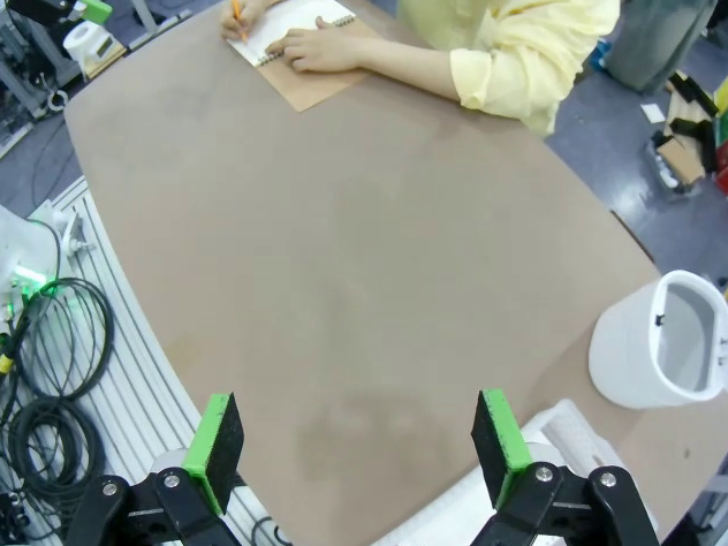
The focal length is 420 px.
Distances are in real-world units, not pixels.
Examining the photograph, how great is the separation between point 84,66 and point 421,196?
186.7 cm

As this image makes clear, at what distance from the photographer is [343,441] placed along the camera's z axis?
17.24 inches

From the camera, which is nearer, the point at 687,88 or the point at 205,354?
the point at 205,354

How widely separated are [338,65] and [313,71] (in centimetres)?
5.0

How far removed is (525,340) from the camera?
1.543 ft

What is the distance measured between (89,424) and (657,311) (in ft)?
2.65

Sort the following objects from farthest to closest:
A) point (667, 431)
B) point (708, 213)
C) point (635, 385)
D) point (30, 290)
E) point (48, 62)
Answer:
point (48, 62), point (708, 213), point (30, 290), point (667, 431), point (635, 385)

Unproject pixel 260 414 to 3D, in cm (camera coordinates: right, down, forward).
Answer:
(-11.8, 16.0, 44.9)

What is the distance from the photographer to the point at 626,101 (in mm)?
1741

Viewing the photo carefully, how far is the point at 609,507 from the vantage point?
7.3 cm

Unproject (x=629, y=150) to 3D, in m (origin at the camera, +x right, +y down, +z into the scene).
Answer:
(1.245, -0.585, 1.633)

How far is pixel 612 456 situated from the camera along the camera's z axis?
1.158 ft

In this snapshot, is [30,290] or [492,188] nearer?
[492,188]

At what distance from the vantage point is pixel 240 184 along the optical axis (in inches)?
21.50

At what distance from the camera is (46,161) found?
1681 millimetres

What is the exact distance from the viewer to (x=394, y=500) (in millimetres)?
415

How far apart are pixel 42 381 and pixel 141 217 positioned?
0.40 meters

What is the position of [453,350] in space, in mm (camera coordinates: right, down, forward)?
(103, 89, 469)

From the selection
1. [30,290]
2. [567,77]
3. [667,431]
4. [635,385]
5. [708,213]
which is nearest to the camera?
[635,385]

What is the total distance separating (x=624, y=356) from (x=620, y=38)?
2084mm

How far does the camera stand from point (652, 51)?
1.50 m

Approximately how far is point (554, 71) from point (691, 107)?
212.6cm

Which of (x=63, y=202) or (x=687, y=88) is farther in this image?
(x=687, y=88)
